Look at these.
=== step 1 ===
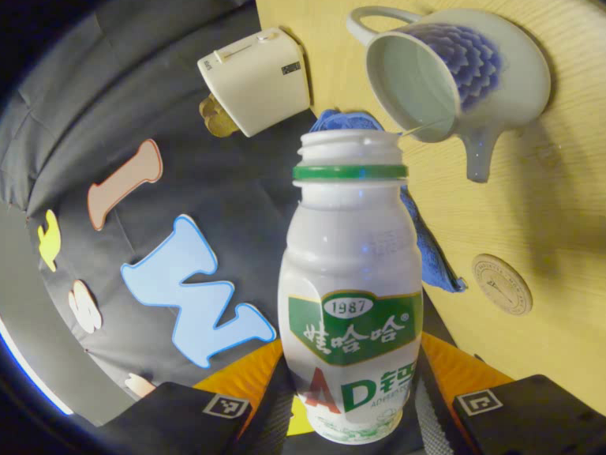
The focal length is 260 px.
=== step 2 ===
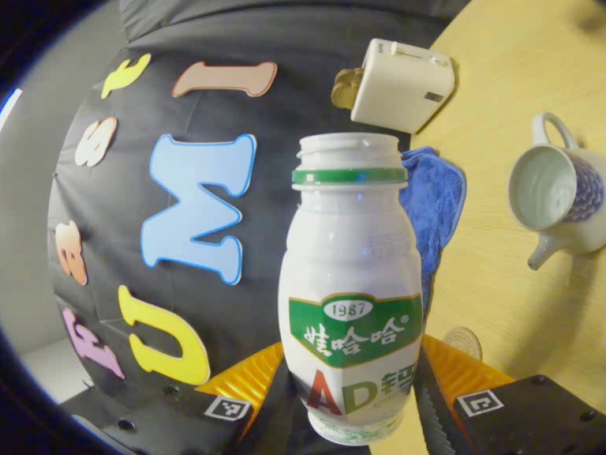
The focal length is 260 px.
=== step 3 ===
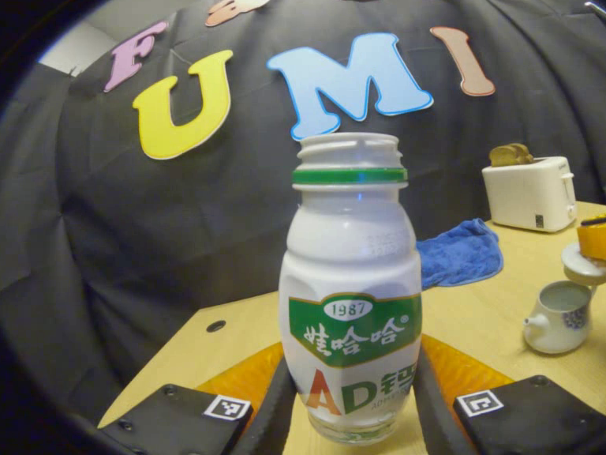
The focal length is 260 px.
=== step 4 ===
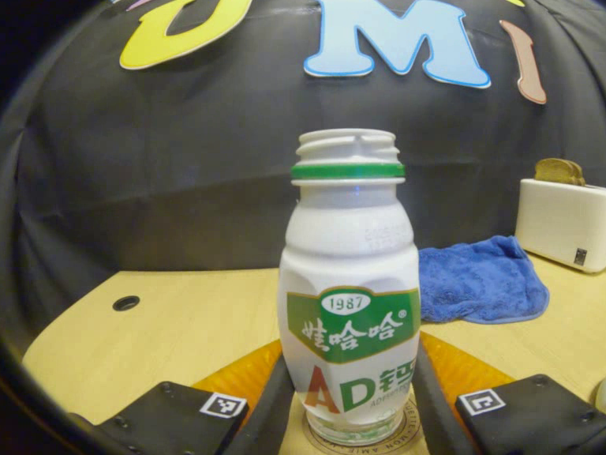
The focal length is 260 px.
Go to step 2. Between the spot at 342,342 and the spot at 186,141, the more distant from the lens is the spot at 186,141.
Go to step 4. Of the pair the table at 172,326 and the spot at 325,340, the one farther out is the table at 172,326.
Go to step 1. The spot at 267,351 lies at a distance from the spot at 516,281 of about 24 centimeters.
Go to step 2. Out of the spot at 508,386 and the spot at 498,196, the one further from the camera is the spot at 498,196.
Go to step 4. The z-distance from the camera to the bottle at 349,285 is 7 centimeters.
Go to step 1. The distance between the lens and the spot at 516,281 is 18 centimeters.
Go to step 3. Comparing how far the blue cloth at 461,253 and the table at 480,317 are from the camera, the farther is the blue cloth.
